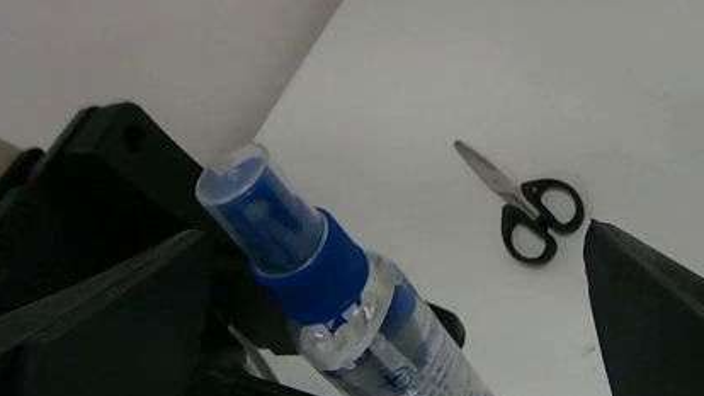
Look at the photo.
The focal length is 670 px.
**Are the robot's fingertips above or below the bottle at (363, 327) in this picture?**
above

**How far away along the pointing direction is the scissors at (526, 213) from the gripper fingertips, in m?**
0.198

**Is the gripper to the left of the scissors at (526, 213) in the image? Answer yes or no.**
yes

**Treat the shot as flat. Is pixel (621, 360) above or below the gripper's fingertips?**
below

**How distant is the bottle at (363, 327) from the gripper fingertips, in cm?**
2.2

